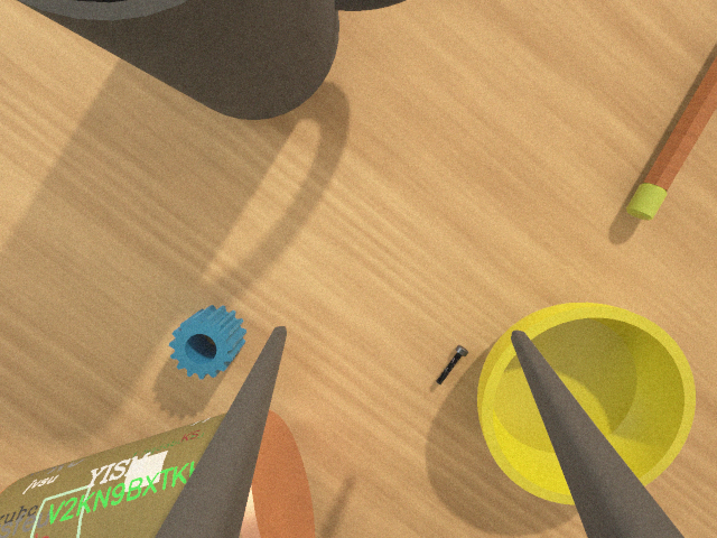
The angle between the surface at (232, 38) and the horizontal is 90 degrees.
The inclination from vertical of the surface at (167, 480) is 35 degrees.
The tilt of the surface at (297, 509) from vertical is 0 degrees.
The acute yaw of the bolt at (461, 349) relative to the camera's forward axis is 29 degrees.
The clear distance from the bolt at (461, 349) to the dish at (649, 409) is 0.8 centimeters.
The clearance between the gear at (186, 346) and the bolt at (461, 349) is 8.9 centimeters.
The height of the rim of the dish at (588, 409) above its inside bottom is 2.3 centimeters.
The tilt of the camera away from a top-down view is 9 degrees.
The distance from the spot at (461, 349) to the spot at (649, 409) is 8.7 centimeters.
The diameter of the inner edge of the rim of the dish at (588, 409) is 7.7 centimeters.
